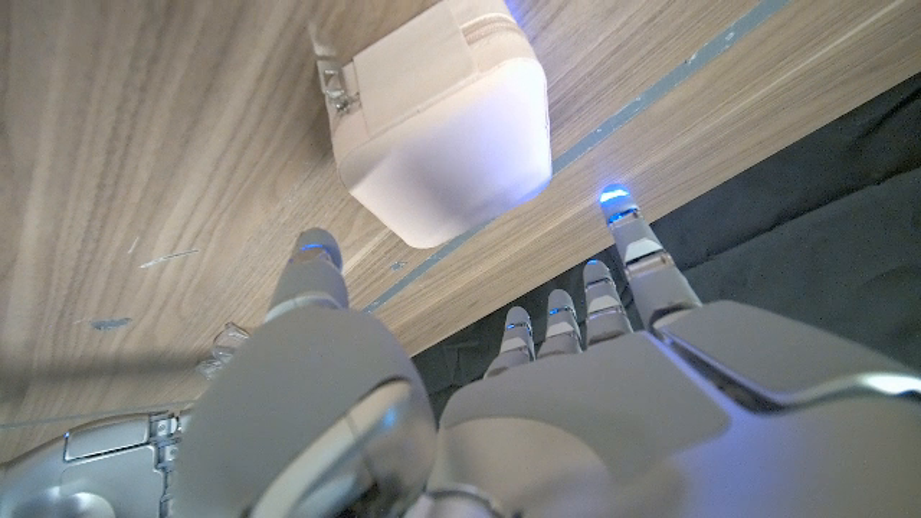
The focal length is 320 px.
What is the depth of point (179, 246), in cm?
20.5
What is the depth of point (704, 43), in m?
0.20
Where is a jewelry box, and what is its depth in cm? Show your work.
Location: (438, 123)
Edges: (335, 153), (548, 92)
Size in the image = √((548 - 335)² + (153 - 92)²) = 222 px
Actual size ≈ 9.0 cm
Depth = focal length · actual size / size in the image = 320 · 9.0 / 222 = 13.0 cm
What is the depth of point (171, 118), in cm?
14.1
